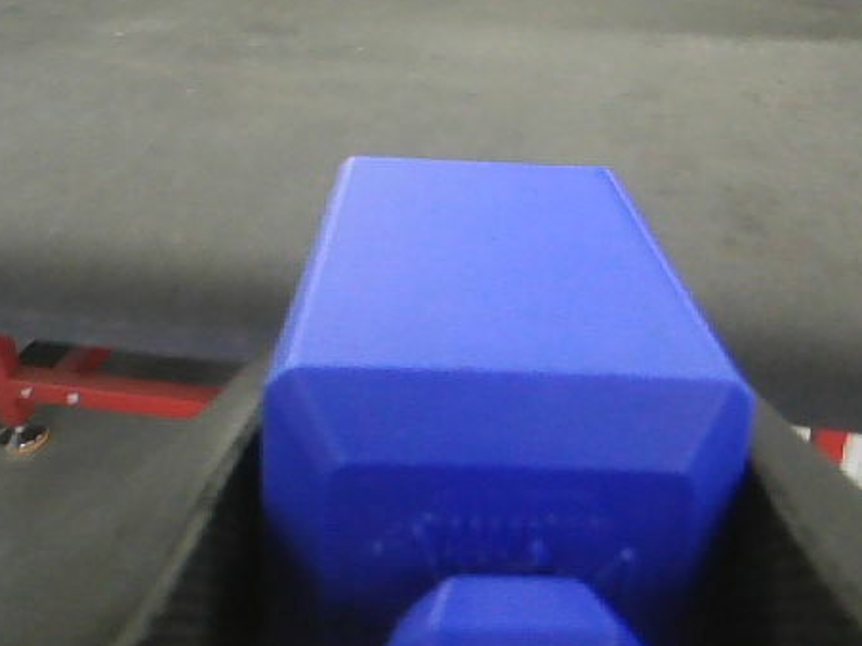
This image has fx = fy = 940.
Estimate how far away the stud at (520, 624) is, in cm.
7.9
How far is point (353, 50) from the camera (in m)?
1.02
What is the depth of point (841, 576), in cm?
7.5
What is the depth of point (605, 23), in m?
1.14
